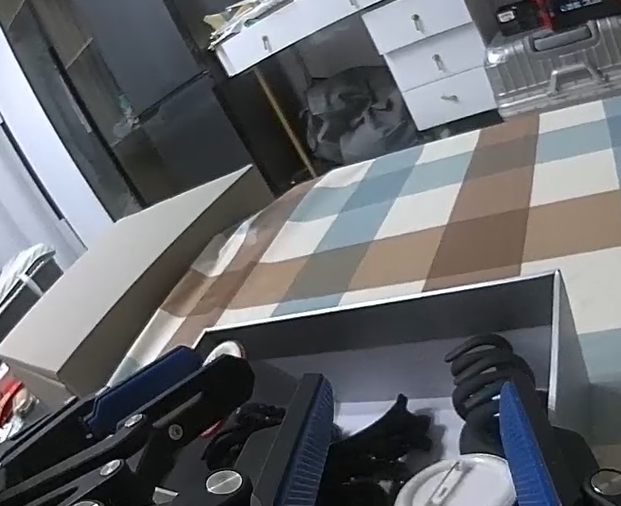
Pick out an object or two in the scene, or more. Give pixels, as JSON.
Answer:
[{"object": "black spiral hair tie", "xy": [489, 368]}]

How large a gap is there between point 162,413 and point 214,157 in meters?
2.020

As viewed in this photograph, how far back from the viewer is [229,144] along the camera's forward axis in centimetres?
200.3

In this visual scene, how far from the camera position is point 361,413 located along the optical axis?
0.234 m

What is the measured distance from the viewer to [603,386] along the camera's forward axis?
17.0cm

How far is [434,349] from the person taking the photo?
193 millimetres

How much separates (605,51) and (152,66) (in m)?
1.722

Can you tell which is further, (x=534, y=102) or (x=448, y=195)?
(x=534, y=102)

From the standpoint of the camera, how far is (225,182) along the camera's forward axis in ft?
2.063

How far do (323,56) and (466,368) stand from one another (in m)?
2.154

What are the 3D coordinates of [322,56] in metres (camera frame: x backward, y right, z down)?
(-2.111, 0.026, -0.893)

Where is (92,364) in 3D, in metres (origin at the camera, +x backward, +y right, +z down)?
(-0.436, -0.217, 0.104)

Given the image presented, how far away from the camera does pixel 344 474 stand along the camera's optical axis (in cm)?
18.3

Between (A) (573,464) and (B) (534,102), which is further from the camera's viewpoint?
(B) (534,102)

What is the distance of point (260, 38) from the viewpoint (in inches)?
66.52

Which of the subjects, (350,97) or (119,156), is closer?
(350,97)

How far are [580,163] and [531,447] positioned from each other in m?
0.307

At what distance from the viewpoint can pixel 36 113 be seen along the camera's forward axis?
252.4 centimetres
